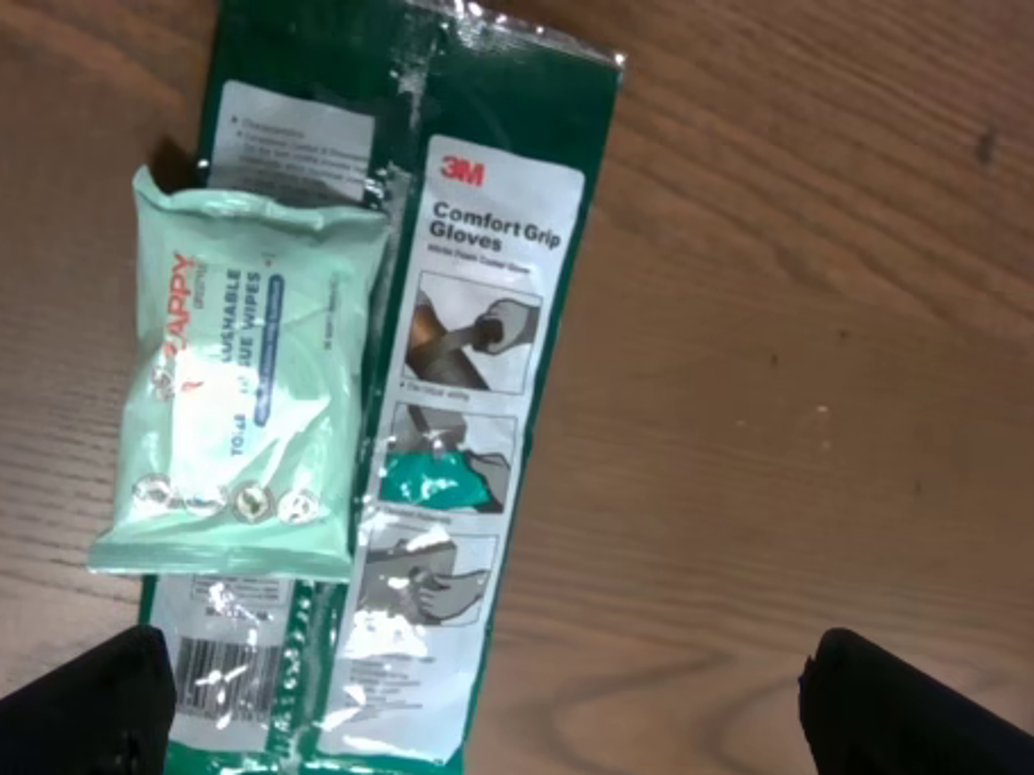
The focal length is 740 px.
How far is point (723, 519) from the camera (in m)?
0.340
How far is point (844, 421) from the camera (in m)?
0.347
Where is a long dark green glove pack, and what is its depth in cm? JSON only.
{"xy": [414, 110], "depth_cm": 25.0}
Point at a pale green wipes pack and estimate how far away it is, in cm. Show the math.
Pixel: (257, 269)
Opposite edges: (219, 571), (264, 199)
Size in pixels = sqrt((264 - 219)^2 + (571 - 199)^2) = 375 px
Actual size: about 12.4 cm
Distance from the camera = focal length * actual size / size in pixels = 740 * 12.4 / 375 = 24.5 cm
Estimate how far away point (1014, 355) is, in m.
0.368
